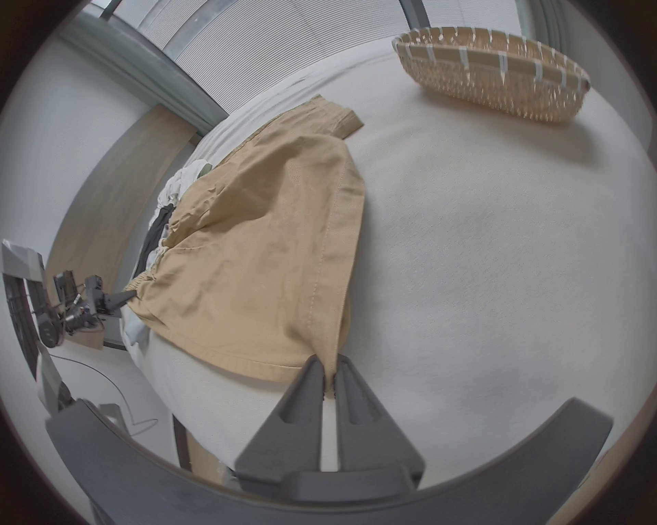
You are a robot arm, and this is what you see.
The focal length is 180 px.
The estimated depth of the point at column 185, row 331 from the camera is 18.5 centimeters.
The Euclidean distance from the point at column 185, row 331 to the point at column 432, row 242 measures 28.8 centimeters.
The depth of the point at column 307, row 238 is 13.8 centimeters.
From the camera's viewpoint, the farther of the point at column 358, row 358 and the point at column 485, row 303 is the point at column 358, row 358.
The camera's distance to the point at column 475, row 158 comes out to 10.4 centimeters.
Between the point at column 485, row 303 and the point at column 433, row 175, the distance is 10.2 centimeters.
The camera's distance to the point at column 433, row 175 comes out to 12.0 centimeters.
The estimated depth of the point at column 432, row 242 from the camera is 10.7 centimeters.
